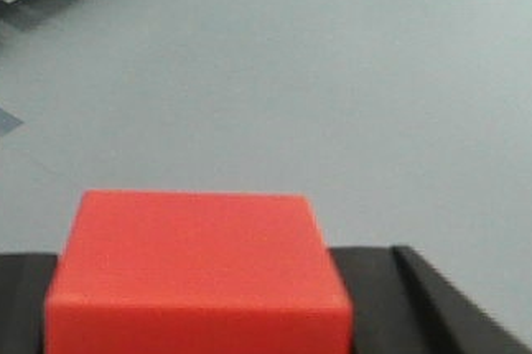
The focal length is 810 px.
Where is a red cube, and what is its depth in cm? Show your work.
Pixel: (200, 312)
Edges: (45, 348), (348, 348)
Span in pixels = 348 − 45 = 303 px
Real span ≈ 3.3 cm
Distance from the camera = focal length × real span / span in pixels = 810 × 3.3 / 303 = 8.8 cm
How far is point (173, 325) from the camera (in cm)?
8.7
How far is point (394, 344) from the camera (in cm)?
9.3
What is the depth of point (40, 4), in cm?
217.1
